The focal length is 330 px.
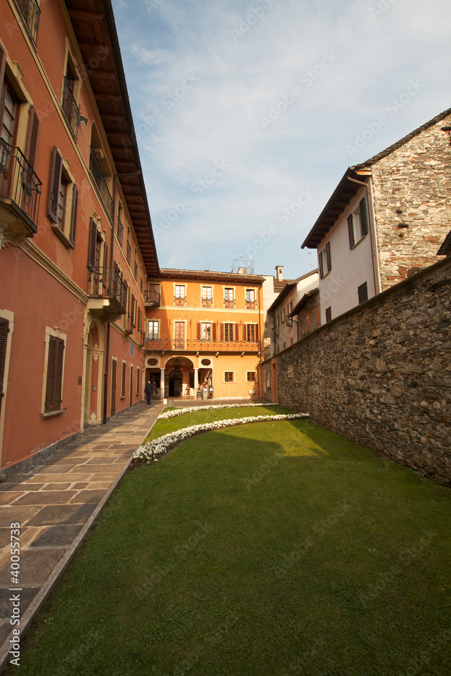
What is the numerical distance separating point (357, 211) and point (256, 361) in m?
17.6

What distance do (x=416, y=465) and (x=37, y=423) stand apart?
6736mm

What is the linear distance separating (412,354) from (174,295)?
81.9 ft

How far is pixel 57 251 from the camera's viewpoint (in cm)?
726

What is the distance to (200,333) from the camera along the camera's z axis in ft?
94.0

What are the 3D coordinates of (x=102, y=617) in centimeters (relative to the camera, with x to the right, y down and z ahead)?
(-86, 196, 229)

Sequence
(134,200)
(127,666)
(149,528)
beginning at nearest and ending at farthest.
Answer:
(127,666), (149,528), (134,200)

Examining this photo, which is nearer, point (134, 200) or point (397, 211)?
point (397, 211)

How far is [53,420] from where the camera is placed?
7.08m

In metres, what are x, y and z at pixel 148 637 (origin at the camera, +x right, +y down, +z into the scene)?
(-0.50, 1.95, 2.13)

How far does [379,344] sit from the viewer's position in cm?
648

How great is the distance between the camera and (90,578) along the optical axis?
2.72 m

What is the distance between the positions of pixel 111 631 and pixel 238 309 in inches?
1100

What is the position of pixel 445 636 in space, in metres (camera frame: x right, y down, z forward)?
(1.42, 1.92, 2.10)

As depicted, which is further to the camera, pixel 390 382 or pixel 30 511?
pixel 390 382

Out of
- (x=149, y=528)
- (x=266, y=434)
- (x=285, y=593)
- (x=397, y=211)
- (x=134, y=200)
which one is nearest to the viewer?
(x=285, y=593)

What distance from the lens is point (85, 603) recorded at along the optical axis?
95.8 inches

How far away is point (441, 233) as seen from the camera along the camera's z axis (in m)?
12.3

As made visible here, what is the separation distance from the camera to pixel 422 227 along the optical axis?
12.3 metres

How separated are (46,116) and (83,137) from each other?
2.89m

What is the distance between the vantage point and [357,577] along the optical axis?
8.84 feet

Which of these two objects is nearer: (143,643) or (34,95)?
(143,643)

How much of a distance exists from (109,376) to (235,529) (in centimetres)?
989
